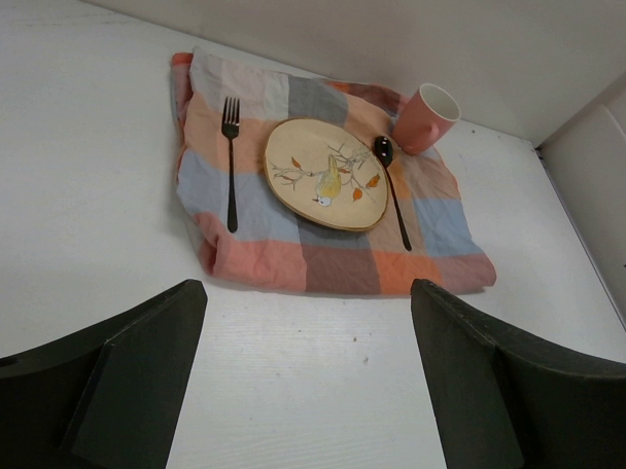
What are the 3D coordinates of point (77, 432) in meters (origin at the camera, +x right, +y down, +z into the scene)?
(-0.043, 0.036, 0.073)

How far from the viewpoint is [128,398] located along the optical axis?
92mm

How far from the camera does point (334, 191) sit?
57.4 cm

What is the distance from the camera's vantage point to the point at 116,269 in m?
0.408

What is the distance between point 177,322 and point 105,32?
0.602 metres

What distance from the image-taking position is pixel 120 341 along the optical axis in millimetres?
89

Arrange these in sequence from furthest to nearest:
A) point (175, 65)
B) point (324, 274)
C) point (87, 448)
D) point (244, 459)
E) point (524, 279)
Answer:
point (524, 279), point (175, 65), point (324, 274), point (244, 459), point (87, 448)

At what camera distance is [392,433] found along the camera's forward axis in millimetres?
433

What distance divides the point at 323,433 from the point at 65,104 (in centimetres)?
47.9

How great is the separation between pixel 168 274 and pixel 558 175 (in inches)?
35.75

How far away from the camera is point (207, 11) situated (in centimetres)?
61.7

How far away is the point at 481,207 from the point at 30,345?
0.682m

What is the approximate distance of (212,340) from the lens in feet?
1.344

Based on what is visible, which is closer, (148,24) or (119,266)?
(119,266)

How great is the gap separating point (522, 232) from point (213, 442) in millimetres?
637

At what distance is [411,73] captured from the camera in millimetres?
751

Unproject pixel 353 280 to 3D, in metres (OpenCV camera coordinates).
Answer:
(0.051, 0.057, 0.503)

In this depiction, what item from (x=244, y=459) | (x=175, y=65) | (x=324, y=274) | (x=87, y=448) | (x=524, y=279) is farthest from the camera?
(x=524, y=279)

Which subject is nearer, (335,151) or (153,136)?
(153,136)

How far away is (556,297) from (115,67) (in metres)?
0.772

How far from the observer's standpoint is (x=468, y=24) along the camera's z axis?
675 millimetres

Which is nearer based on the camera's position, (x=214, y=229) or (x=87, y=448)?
(x=87, y=448)

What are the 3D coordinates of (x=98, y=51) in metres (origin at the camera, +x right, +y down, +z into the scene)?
(-0.289, -0.246, 0.549)
